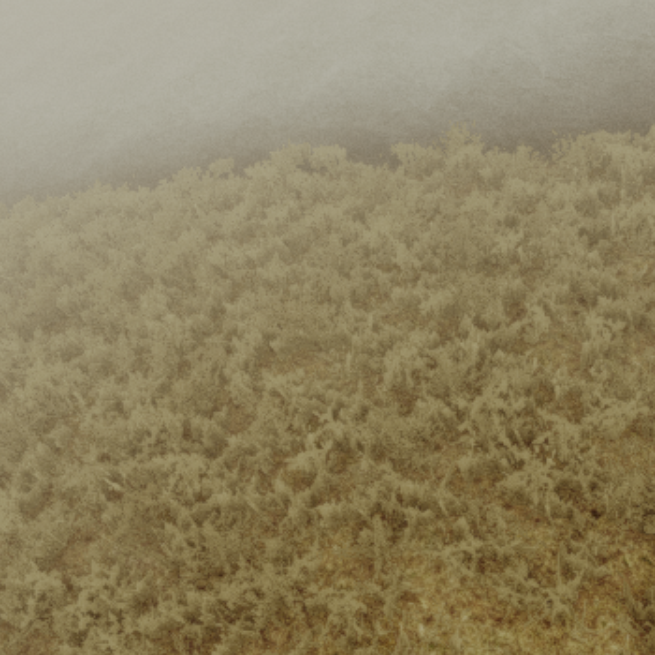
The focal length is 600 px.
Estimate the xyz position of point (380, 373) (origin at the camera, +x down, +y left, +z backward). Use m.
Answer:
(0.48, -0.56, -6.49)

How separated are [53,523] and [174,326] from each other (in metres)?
2.53

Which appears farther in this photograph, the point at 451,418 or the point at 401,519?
the point at 451,418

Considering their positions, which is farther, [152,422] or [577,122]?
[577,122]

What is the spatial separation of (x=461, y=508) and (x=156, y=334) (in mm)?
4184

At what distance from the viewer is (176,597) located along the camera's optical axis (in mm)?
5178

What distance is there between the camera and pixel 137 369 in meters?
7.47

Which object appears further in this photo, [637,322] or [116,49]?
[116,49]

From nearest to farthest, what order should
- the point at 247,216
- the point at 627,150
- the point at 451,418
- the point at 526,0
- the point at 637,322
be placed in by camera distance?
1. the point at 451,418
2. the point at 637,322
3. the point at 627,150
4. the point at 247,216
5. the point at 526,0

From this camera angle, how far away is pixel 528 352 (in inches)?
231

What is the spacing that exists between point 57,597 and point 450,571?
3.47 meters

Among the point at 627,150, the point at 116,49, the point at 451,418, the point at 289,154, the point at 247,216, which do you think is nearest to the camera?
the point at 451,418

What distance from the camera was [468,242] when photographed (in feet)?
23.2

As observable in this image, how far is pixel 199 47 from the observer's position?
15651mm

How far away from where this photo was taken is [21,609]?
5398 millimetres

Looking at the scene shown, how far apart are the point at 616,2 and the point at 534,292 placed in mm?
8785

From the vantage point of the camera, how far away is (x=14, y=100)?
16022mm

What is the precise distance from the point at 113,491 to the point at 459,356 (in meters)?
3.91

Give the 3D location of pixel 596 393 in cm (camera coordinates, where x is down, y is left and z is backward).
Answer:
(58, -241, -553)

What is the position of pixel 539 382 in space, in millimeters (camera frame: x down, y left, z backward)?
(533, -2102, -6077)

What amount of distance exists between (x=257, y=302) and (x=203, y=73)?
9.26m

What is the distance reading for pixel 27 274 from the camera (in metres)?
8.98

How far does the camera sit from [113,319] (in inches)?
308
